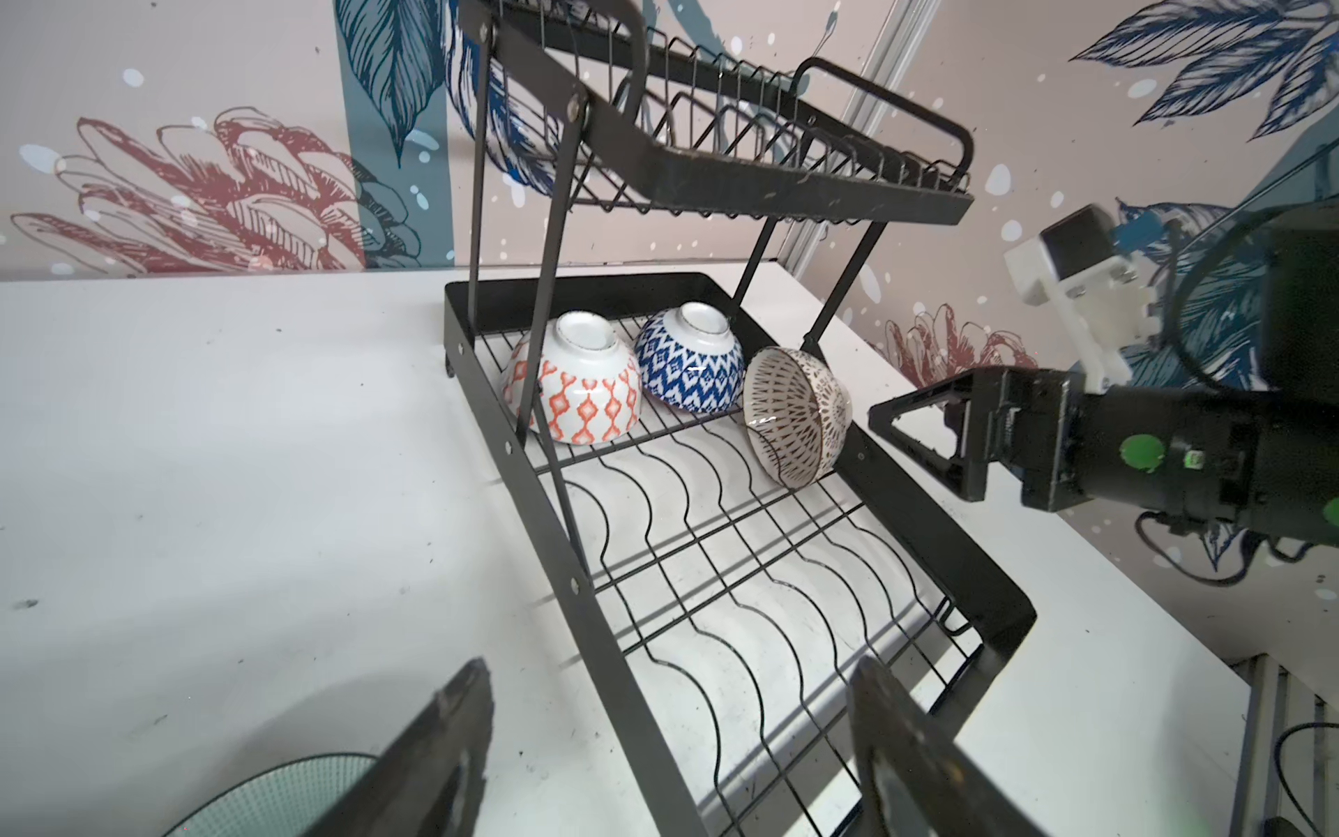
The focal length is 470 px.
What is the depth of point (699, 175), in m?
0.166
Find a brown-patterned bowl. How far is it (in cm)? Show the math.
Position in the image: (793, 413)
Endpoints: (769, 475), (813, 356)
Apparent size = √((813 − 769)² + (475 − 356)²) = 127 px
Actual size ≈ 10.8 cm
Distance = focal length × actual size ÷ apparent size = 470 × 10.8 ÷ 127 = 40.0 cm
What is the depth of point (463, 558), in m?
0.297
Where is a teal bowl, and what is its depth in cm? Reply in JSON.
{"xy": [283, 797], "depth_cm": 16.5}
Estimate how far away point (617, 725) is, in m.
0.232
